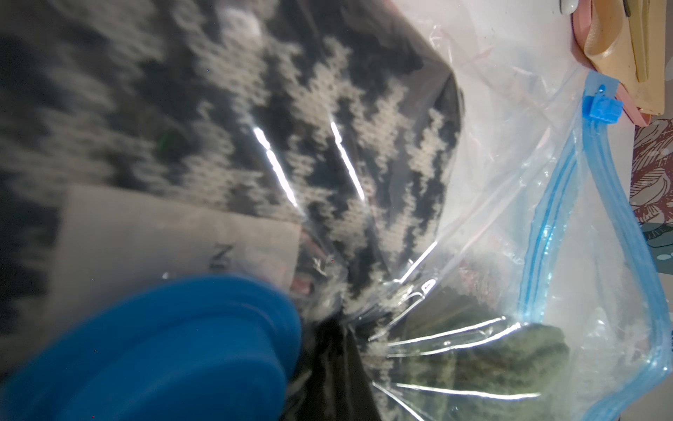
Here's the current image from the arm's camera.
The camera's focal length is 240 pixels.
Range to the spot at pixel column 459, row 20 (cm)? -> Somewhere near 14.3 centimeters.
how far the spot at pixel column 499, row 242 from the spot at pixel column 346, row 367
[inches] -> They're about 6.2 inches apart.
